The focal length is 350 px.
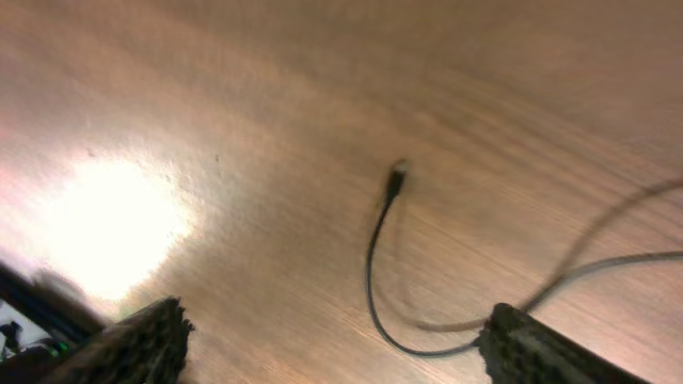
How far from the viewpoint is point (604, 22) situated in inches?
8.80

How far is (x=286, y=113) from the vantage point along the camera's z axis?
0.28m

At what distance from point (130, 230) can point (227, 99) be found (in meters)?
0.16

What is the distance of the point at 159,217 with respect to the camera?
1.045 ft

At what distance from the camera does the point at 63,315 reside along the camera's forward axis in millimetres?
357

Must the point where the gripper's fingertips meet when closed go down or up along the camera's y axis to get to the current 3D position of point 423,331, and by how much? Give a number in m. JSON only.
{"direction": "down", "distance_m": 0.073}

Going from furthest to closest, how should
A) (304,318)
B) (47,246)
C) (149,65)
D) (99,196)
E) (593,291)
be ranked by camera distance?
(47,246), (99,196), (149,65), (304,318), (593,291)

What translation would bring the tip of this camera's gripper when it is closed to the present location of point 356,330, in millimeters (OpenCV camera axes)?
(15, 77, 184)

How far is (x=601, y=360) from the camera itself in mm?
62

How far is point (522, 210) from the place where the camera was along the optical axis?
243mm

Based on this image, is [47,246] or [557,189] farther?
[47,246]

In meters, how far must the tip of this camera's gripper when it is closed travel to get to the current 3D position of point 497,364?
0.04

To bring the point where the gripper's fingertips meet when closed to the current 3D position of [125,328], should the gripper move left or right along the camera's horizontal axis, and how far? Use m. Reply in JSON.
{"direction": "left", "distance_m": 0.045}

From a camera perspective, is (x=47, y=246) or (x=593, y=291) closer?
(x=593, y=291)

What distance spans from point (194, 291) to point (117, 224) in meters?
0.10

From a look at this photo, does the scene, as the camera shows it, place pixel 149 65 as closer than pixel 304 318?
No

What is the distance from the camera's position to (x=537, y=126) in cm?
23.7

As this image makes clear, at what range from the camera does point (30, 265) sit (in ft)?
1.19

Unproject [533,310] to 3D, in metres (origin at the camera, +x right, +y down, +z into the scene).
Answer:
(0.139, 0.086, 0.245)

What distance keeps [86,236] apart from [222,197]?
0.16 m

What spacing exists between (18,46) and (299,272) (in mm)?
365

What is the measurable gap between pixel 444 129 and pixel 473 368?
180 mm

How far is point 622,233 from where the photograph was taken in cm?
22.8

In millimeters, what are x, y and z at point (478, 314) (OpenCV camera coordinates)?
(104, 91, 255)

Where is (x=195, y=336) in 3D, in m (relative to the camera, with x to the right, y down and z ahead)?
(-0.132, 0.135, 0.318)

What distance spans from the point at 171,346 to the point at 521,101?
0.815 feet

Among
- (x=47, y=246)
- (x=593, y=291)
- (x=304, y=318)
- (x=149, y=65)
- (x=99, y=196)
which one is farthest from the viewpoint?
(x=47, y=246)
